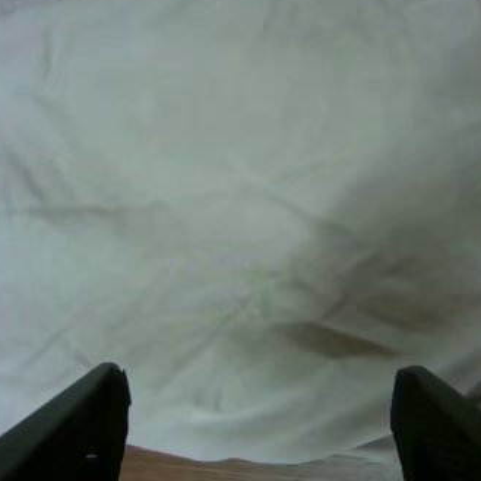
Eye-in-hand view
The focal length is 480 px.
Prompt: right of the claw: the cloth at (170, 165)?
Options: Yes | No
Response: No

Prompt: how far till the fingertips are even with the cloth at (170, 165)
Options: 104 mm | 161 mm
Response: 161 mm

